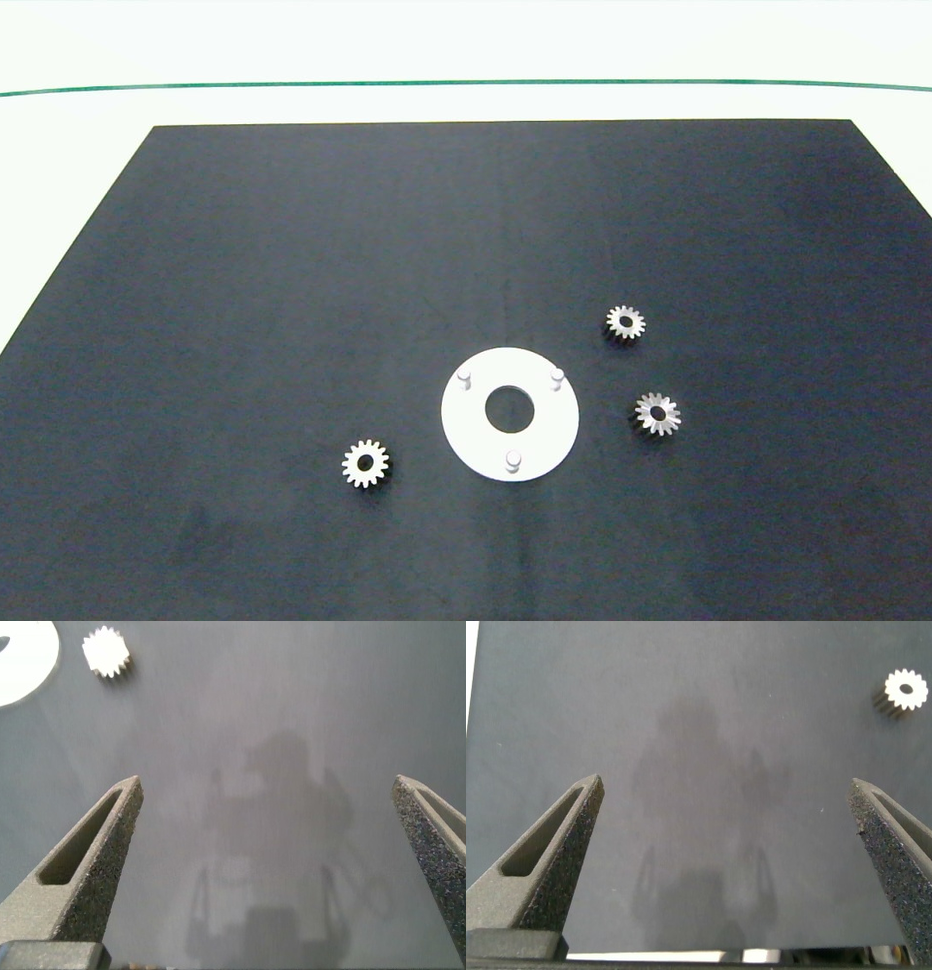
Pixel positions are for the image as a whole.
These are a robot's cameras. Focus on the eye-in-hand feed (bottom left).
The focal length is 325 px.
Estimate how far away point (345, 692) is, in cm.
31.5
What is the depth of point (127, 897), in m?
0.271
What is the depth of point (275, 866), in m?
0.271
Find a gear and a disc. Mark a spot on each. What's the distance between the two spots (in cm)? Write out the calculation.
Gear: at (107, 652), depth ~ 31.7 cm
Disc: at (23, 666), depth ~ 33.7 cm
Difference in the image plane ~ 9.6 cm
Depth difference = 33.7 - 31.7 = 2.0 cm
Distance = sqrt(difference in the image plane**2 + depth difference**2) = sqrt(9.6**2 + 2.0**2) = 9.8 cm
